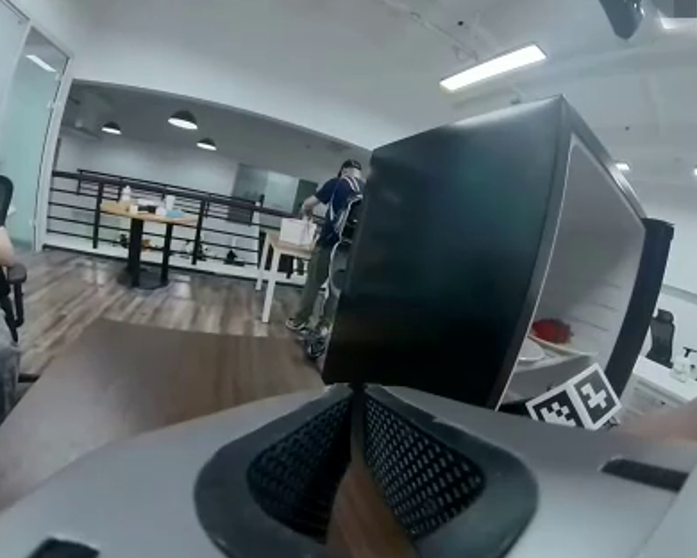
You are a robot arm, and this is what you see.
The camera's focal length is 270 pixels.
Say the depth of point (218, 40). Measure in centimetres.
232.2 cm
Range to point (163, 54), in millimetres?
2172 mm
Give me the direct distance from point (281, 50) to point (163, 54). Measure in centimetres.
144.1 cm
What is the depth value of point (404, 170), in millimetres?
357 mm
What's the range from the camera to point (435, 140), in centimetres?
30.1 cm
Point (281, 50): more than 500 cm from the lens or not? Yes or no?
No
